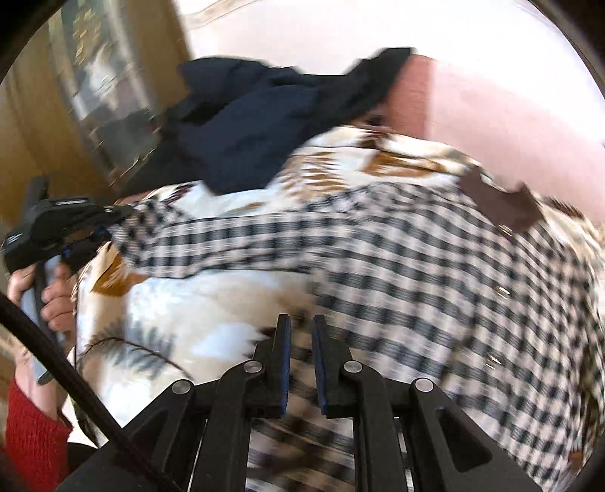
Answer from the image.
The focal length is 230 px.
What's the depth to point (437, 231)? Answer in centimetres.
~21.2 centimetres

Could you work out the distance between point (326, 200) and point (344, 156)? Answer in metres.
~0.175 metres

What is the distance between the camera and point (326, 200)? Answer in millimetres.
~254 millimetres

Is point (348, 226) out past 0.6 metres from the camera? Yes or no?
no

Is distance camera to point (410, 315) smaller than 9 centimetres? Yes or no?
no

